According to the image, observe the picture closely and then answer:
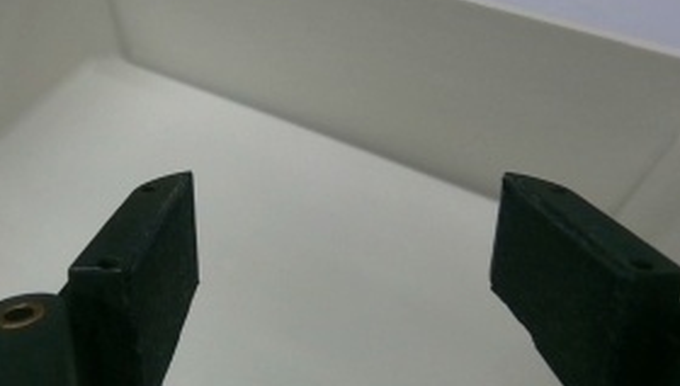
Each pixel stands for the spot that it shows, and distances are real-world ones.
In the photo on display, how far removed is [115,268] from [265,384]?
0.411ft

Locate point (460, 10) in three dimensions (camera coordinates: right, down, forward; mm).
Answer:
(41, -63, 185)

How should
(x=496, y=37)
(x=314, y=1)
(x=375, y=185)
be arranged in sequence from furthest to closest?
(x=375, y=185), (x=314, y=1), (x=496, y=37)

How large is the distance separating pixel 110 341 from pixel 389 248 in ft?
0.499

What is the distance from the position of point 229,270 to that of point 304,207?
0.042m

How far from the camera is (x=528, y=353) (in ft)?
0.620

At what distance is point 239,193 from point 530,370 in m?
0.130

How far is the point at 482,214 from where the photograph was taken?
0.223m

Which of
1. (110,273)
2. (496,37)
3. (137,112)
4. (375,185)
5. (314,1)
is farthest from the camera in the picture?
(137,112)

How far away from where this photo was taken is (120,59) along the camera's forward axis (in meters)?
0.274

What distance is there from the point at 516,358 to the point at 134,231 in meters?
0.152

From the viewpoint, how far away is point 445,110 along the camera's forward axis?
0.699ft

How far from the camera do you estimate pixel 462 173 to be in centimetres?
22.9

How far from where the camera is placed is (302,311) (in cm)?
19.6

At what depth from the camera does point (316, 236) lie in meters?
0.215

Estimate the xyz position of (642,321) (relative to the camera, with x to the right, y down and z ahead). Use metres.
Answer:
(0.040, 0.017, 0.073)

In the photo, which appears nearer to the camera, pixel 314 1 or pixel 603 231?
pixel 603 231

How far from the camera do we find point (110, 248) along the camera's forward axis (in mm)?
72

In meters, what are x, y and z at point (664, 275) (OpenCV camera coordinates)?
(0.042, 0.011, 0.071)

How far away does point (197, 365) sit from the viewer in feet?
0.600

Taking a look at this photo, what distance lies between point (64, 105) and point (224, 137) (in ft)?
0.285

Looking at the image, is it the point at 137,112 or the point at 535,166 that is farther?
the point at 137,112
